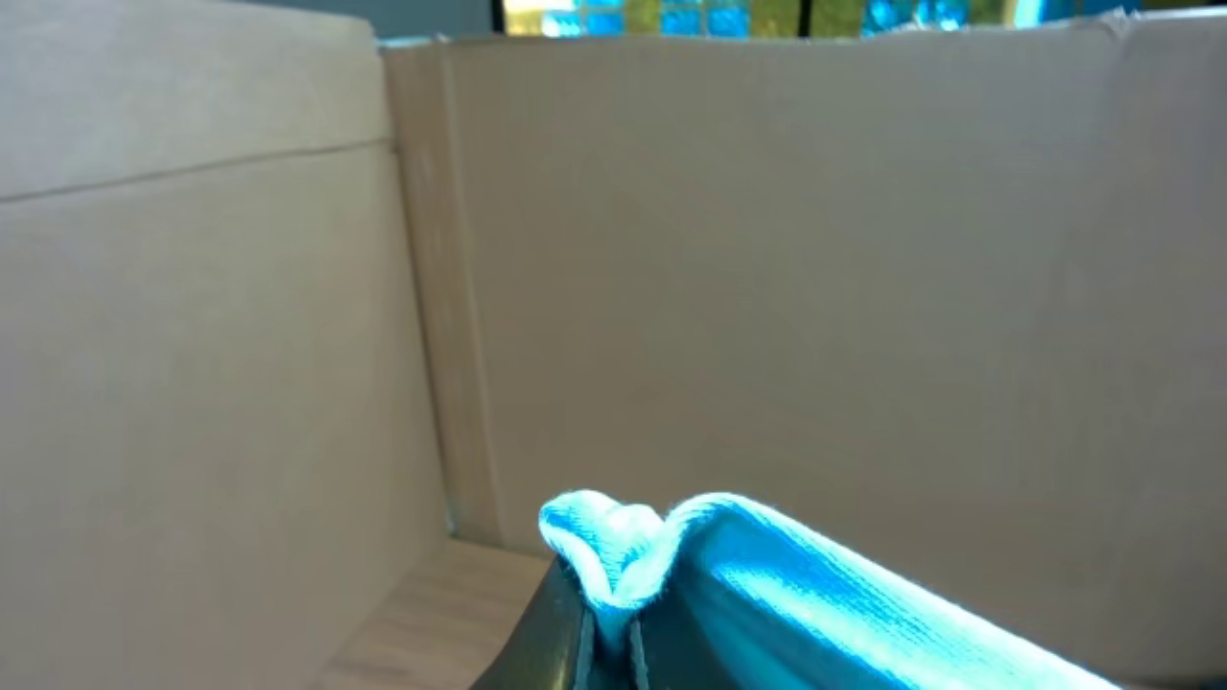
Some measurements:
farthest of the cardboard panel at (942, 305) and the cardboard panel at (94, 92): The cardboard panel at (942, 305)
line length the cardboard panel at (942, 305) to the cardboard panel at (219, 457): 76 cm
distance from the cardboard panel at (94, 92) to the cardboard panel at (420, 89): 34 cm
